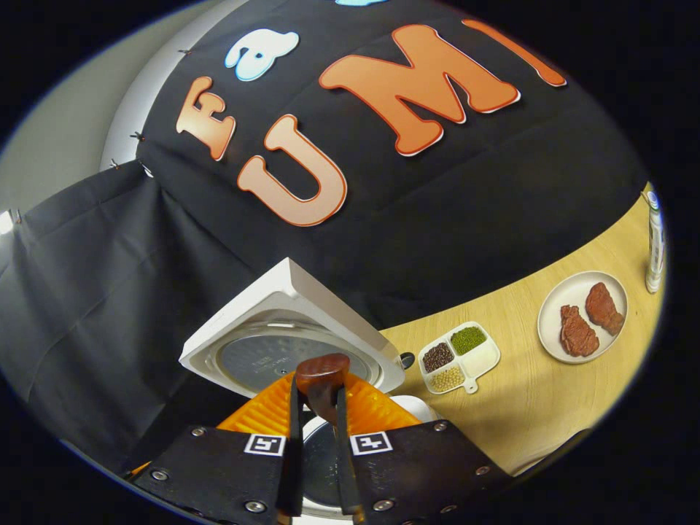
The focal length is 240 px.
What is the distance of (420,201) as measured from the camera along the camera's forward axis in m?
0.53

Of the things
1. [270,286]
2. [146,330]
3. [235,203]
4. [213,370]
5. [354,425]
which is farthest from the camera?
[235,203]

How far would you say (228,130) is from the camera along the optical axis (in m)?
0.52

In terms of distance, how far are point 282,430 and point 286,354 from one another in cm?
16.5

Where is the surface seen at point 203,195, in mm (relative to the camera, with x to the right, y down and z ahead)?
(-545, -295, 727)

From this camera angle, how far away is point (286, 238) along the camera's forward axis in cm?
74.1

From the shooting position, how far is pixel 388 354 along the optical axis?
21.4cm

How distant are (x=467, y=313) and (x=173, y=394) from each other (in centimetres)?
83.4

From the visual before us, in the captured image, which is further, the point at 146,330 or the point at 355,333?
the point at 146,330

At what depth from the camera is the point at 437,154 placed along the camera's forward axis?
437mm

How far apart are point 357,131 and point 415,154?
5.54 inches

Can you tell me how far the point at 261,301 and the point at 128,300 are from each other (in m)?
0.67

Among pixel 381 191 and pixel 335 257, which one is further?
pixel 335 257

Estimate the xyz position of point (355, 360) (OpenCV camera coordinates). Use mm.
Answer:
(8, 111, 217)

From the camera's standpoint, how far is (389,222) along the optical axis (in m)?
0.59

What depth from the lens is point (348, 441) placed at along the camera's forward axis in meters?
0.06

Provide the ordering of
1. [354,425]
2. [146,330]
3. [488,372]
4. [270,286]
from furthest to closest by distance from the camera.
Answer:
[146,330] → [488,372] → [270,286] → [354,425]

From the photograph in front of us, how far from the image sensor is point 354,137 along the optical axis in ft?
1.53

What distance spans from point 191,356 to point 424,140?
58.7 cm

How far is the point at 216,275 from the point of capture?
73.2cm

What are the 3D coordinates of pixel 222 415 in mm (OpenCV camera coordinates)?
(-364, 533, 487)

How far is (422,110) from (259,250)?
2.425ft

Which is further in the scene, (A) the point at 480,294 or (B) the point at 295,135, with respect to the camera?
(A) the point at 480,294
